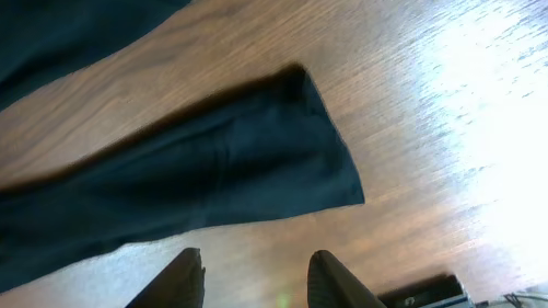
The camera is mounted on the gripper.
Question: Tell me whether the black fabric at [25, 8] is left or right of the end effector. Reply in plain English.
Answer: From what I can see, left.

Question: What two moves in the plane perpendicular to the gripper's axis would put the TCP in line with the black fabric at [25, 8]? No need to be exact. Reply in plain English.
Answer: Move the gripper 139 millimeters to the left and 54 millimeters up.

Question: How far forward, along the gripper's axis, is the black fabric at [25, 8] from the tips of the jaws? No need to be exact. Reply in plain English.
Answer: Close to 151 millimeters.

